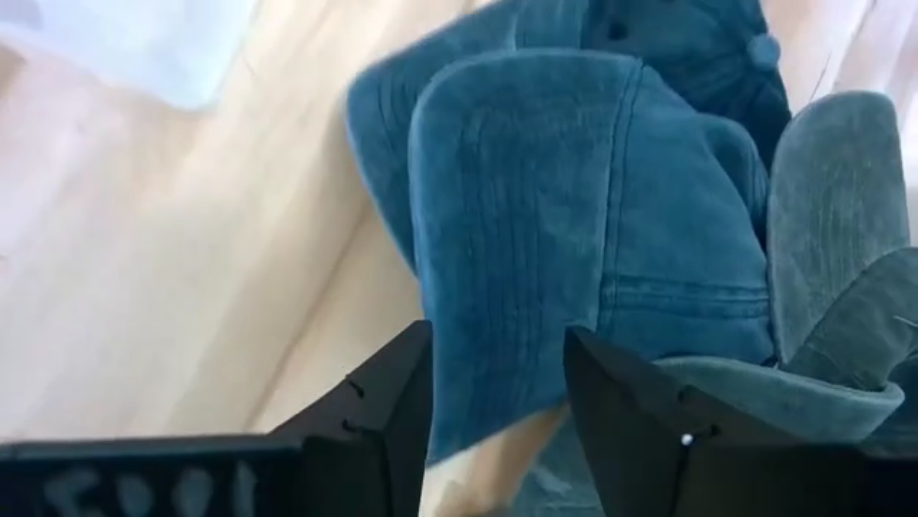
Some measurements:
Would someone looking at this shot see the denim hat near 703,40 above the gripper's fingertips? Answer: yes
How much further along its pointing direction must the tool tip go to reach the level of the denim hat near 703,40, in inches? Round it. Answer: ~6in
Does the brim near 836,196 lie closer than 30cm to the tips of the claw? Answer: yes
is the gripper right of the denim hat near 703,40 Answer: no
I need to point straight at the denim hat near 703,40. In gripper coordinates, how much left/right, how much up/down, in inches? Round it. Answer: 4in right, then 3in up
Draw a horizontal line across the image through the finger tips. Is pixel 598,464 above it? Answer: no
